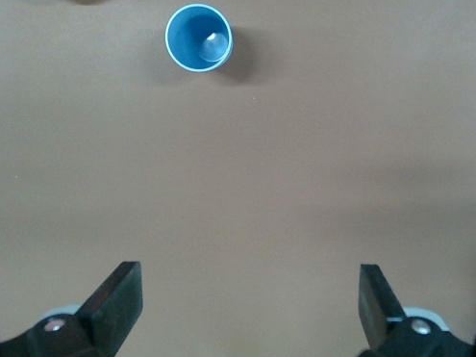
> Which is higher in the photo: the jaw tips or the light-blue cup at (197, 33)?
the light-blue cup at (197, 33)
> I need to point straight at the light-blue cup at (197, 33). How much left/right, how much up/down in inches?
left 3.9, up 6.5
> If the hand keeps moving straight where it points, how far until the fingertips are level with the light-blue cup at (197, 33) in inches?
14.9
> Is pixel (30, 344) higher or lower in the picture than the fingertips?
lower
